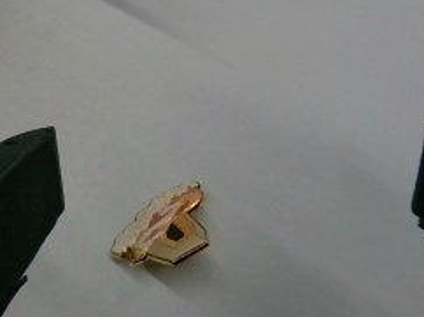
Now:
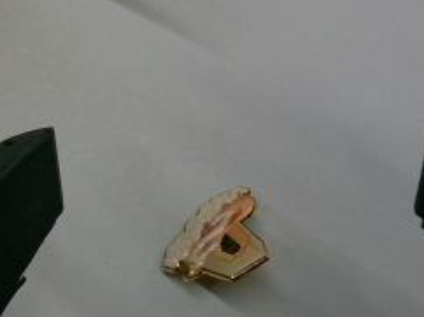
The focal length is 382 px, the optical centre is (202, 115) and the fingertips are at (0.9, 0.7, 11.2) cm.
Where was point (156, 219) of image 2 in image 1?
[110, 210]
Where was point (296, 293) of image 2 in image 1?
[237, 280]
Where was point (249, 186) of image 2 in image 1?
[199, 181]
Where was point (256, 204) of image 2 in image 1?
[204, 196]
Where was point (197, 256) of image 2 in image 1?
[143, 243]
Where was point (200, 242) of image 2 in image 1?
[148, 230]
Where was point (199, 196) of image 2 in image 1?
[152, 190]
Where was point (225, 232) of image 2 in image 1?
[171, 221]
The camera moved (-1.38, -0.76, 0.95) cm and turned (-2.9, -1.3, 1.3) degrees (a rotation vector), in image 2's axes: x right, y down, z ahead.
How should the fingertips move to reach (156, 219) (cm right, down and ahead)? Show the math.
Match in image 1: (110, 210)
Lens distortion: small
Without the rotation = (110, 210) rotated by (2.9, 1.3, -1.3) degrees = (122, 191)
Disparity in x = 122 − 156 = -34 px
Pixels from centre = 122 − 202 = -80 px
Depth = (focal length × move right − pixels from centre × move ahead) ÷ disparity = (382 × (-1.38) − (-80) × 0.95) ÷ (-34) = (-527.16 − (-76)) ÷ (-34) = -451.16 ÷ (-34) = 13.3 cm
Right of the camera = (x − centre x) × depth ÷ focal length = (156 − 202) × 13.3 ÷ 382 = -1.6 cm
Down from the camera = (y − centre y) × depth ÷ focal length = (219 − 115) × 13.3 ÷ 382 = 3.6 cm
Offset = (right, down, depth) − fingertips = (-1.6, 3.6, 13.3) − (0.9, 0.7, 11.2) = (-2.5, 2.9, 2.1) cm
If I closed now, would that point be between the fingertips? no
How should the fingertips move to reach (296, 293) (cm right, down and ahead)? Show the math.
Match in image 1: (237, 280)
Lens distortion: small
Without the rotation = (237, 280) rotated by (2.9, 1.3, -1.3) degrees = (248, 257)
Disparity in x = 248 − 296 = -48 px
Pixels from centre = 248 − 202 = 46 px
Depth = (focal length × move right − pixels from centre × move ahead) ÷ disparity = (382 × (-1.38) − 46 × 0.95) ÷ (-48) = (-527.16 − 43.7) ÷ (-48) = -570.86 ÷ (-48) = 11.9 cm
Right of the camera = (x − centre x) × depth ÷ focal length = (296 − 202) × 11.9 ÷ 382 = 2.9 cm
Down from the camera = (y − centre y) × depth ÷ focal length = (293 − 115) × 11.9 ÷ 382 = 5.5 cm
Offset = (right, down, depth) − fingertips = (2.9, 5.5, 11.9) − (0.9, 0.7, 11.2) = (2.0, 4.8, 0.7) cm
If I closed now, would that point be between the fingertips? no
